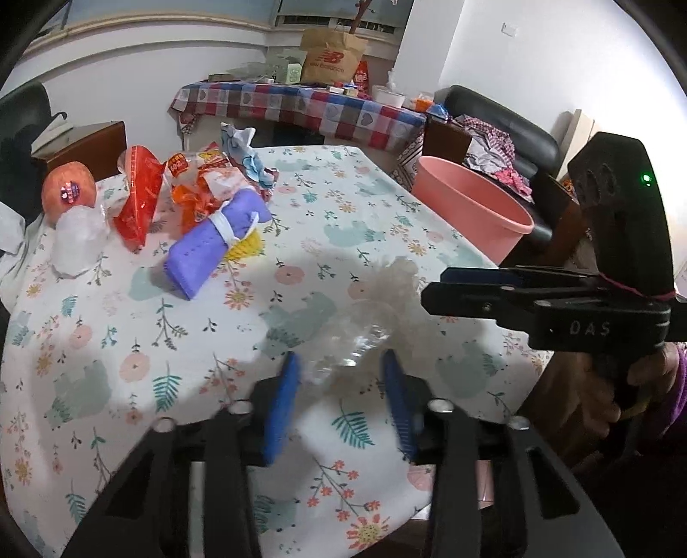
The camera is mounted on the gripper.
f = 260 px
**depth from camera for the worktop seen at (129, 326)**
13.4 cm

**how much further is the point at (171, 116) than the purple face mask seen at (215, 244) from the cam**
81.6 cm

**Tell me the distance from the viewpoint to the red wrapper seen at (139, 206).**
15.9 cm

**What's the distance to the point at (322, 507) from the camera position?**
9.2 cm

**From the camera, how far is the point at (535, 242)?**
94.5 cm

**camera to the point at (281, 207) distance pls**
26.4 cm

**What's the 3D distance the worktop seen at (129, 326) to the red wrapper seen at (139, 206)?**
9.8 cm

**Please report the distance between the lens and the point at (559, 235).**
89.2 cm

